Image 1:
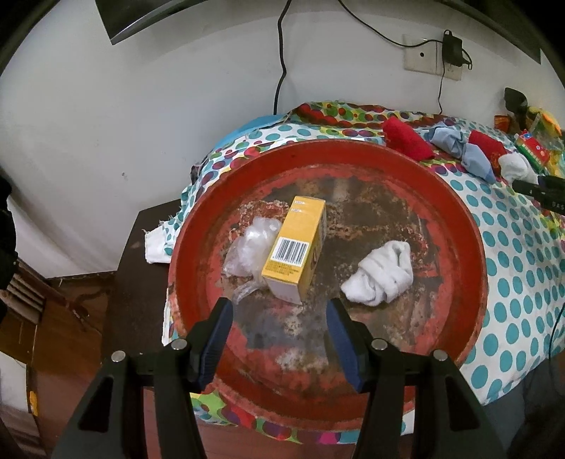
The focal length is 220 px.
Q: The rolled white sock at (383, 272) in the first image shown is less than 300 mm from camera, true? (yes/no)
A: yes
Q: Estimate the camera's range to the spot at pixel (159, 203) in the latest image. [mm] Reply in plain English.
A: The spot at pixel (159, 203) in the latest image sits 585 mm from the camera.
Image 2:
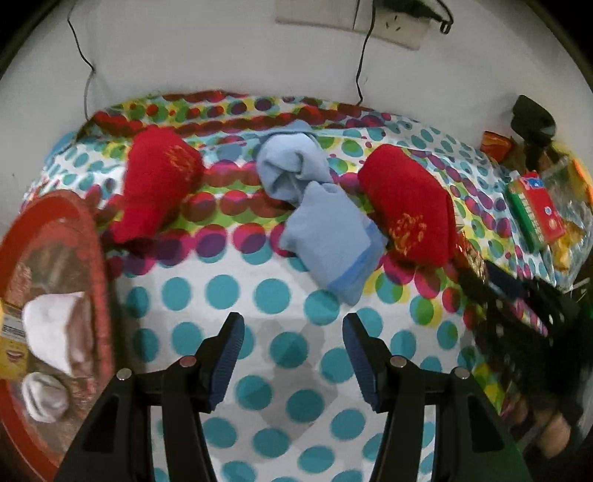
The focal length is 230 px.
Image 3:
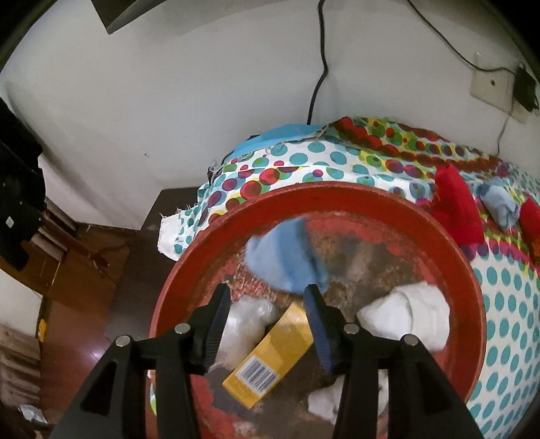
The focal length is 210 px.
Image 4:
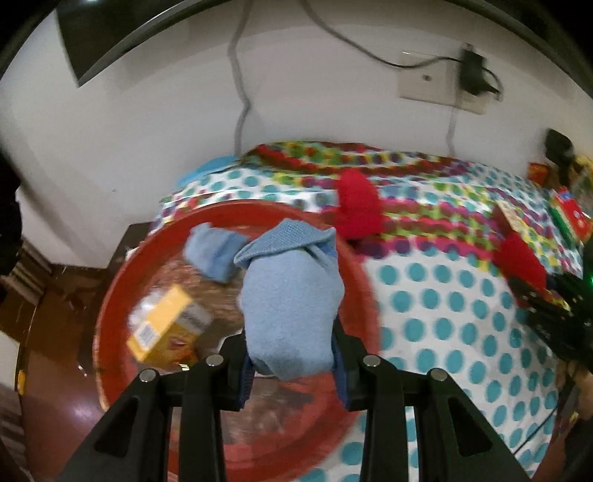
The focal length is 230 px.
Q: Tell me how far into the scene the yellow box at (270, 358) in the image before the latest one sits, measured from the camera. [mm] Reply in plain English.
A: The yellow box at (270, 358) in the image before the latest one sits 127 mm from the camera.
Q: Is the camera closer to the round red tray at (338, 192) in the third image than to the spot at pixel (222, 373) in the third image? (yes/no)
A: no
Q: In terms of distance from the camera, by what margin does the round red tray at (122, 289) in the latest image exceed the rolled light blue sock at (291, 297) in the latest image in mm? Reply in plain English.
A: Compared with the rolled light blue sock at (291, 297) in the latest image, the round red tray at (122, 289) in the latest image is farther from the lens by 156 mm.
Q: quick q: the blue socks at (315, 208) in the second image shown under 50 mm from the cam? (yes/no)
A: no
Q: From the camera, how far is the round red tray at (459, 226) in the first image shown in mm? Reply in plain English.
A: The round red tray at (459, 226) in the first image shown is at a depth of 179 mm.
